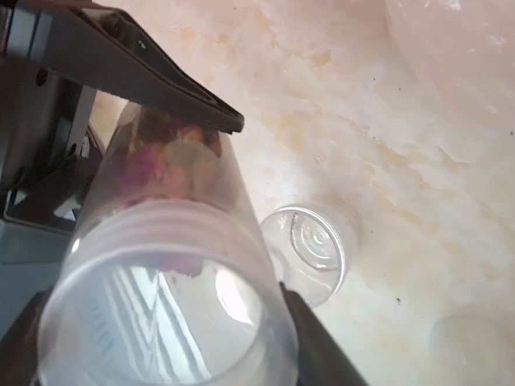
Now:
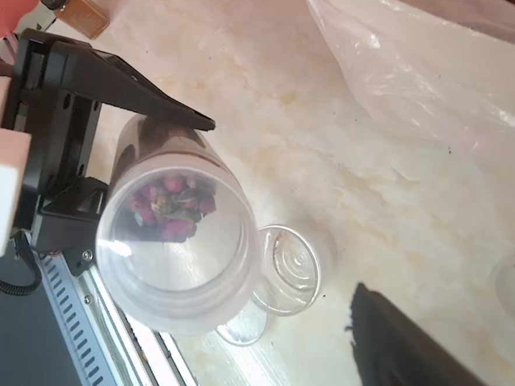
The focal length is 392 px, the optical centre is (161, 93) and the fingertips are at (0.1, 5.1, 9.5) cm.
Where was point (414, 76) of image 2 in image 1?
[507, 52]
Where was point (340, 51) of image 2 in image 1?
[402, 11]
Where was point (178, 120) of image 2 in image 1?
[189, 115]
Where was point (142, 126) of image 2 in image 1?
[144, 112]
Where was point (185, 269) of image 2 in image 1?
[176, 336]
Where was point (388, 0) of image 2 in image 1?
out of view
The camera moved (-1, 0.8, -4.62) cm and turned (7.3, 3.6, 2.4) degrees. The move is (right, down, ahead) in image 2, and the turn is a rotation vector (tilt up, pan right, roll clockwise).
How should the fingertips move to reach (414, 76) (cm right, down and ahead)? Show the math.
Same point in image 1: (507, 52)
Lens distortion: small
Without the rotation = (507, 52) rotated by (-7.3, -3.6, -2.4) degrees = (462, 90)
Disparity in x = 462 − 414 = 48 px
Pixels from centre = 462 − 161 = 301 px
Depth = (focal length × move right − pixels from centre × move ahead) / disparity = (392 × (-1) − 301 × (-4.62)) / 48 = (-392 − (-1390.62)) / 48 = 998.62 / 48 = 20.8 cm
Right of the camera = (x − centre x) × depth / focal length = (414 − 161) × 20.8 / 392 = 13.4 cm
Down from the camera = (y − centre y) × depth / focal length = (76 − 93) × 20.8 / 392 = -0.9 cm
Offset = (right, down, depth) − fingertips = (13.4, -0.9, 20.8) − (0.1, 5.1, 9.5) = (13.3, -6.0, 11.3) cm
Between the fingers? no
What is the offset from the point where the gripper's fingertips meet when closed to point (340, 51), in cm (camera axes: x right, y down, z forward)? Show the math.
Same point in image 1: (402, 11)
Lens distortion: small
Without the rotation = (402, 11) rotated by (-7.3, -3.6, -2.4) degrees = (363, 55)
Disparity in x = 363 − 340 = 23 px
Pixels from centre = 363 − 161 = 202 px
Depth = (focal length × move right − pixels from centre × move ahead) / disparity = (392 × (-1) − 202 × (-4.62)) / 23 = (-392 − (-933.24)) / 23 = 541.24 / 23 = 23.5 cm
Right of the camera ≈ 10.7 cm
Down from the camera ≈ -2.3 cm
Offset = (right, down, depth) − fingertips = (10.7, -2.3, 23.5) − (0.1, 5.1, 9.5) = (10.6, -7.4, 14.0) cm
Between the fingers? no
